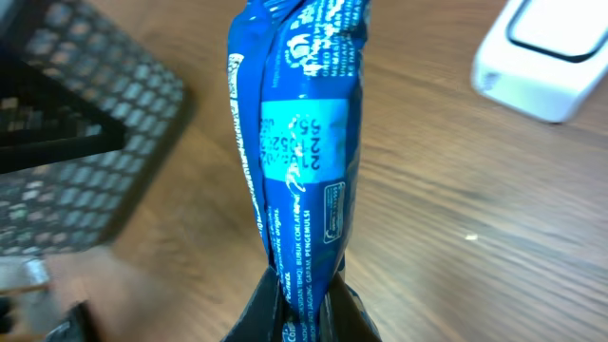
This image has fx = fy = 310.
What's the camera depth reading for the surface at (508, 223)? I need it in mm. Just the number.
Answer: 284
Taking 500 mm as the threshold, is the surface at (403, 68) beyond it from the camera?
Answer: No.
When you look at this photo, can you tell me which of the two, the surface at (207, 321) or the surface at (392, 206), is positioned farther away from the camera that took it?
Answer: surface at (207, 321)
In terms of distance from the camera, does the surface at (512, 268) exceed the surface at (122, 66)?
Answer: No.
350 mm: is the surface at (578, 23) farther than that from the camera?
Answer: No.
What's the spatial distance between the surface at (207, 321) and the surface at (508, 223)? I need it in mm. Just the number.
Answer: 376
